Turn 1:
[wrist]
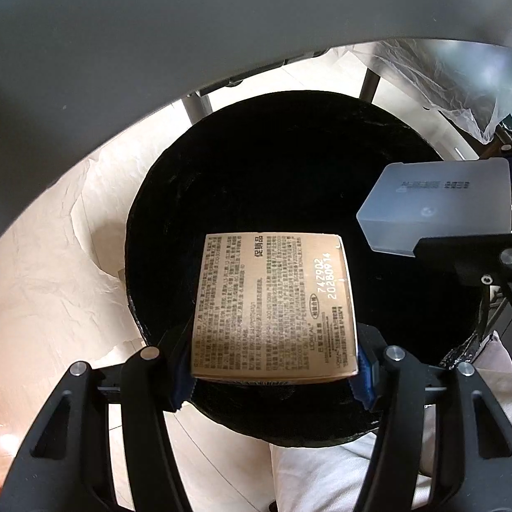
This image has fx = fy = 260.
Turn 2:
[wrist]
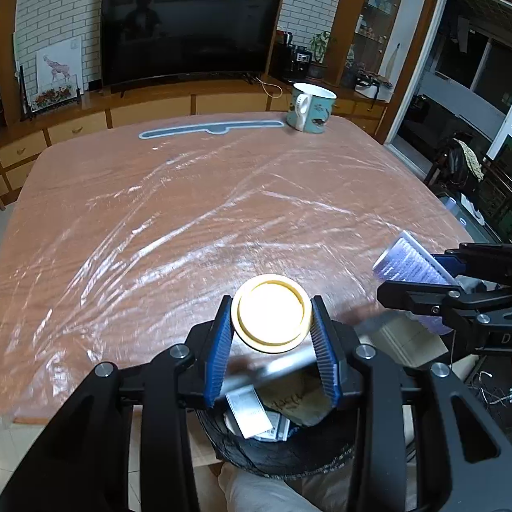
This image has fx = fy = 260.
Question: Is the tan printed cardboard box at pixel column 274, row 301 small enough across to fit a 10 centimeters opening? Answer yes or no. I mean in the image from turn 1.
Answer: Yes.

